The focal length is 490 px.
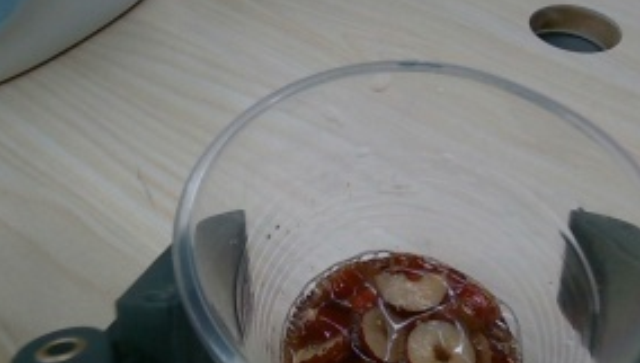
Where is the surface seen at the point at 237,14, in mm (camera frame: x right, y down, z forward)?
(-46, -96, 292)

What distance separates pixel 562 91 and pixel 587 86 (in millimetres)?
14

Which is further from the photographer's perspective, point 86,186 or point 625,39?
point 625,39

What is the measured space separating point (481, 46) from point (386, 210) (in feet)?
0.62

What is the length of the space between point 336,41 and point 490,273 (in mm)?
182

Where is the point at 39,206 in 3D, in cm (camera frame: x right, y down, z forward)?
(-11.0, 1.0, 20.3)

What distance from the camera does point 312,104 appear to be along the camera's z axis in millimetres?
93

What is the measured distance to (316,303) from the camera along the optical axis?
0.322 ft

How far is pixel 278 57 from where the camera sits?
10.29 inches

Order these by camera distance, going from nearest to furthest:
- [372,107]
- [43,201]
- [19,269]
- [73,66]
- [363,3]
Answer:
[372,107] → [19,269] → [43,201] → [73,66] → [363,3]

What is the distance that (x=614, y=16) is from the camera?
0.883 ft

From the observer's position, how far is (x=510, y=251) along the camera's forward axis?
11.3 cm

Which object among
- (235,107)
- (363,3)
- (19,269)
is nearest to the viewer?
(19,269)

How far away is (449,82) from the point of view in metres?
0.09

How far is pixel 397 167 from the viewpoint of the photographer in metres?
0.11

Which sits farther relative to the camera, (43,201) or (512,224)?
(43,201)

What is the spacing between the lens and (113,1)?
0.29 meters

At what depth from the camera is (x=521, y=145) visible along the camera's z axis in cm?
9.5

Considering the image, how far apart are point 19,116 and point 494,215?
0.23 metres

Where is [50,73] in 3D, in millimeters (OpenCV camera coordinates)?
(-136, -55, 264)

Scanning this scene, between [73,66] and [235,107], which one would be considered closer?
[235,107]

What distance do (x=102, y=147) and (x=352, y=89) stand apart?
0.539ft

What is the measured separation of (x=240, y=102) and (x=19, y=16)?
108mm
